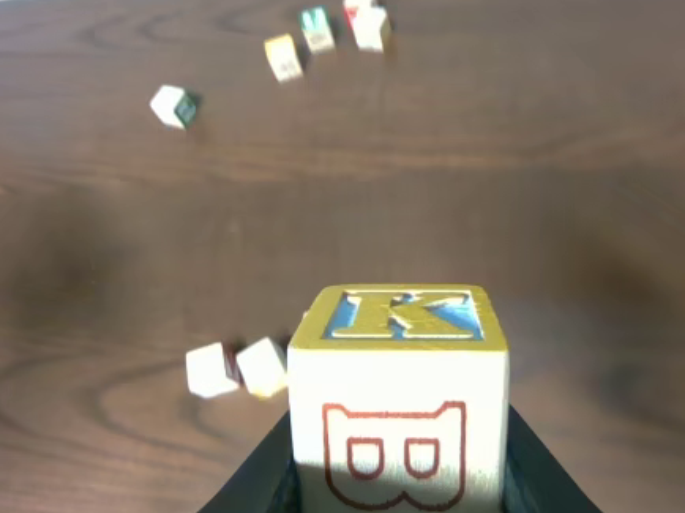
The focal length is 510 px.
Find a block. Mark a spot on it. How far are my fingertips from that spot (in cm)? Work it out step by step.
Where the fingertips would meet: at (392, 449), depth ≈ 9.5 cm
Block: at (400, 357), depth ≈ 7.2 cm
Forward = object depth − fingertip depth = 7.2 − 9.5 = -2.3 cm
Right of the fingertips ≈ 0.1 cm
Down from the fingertips ≈ -2.1 cm
Distance = √(forward² + right² + down²) = √((-2.3)² + 0.1² + (-2.1)²) = 3.1 cm
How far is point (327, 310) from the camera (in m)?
0.09
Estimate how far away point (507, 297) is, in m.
0.41
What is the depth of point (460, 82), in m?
0.52
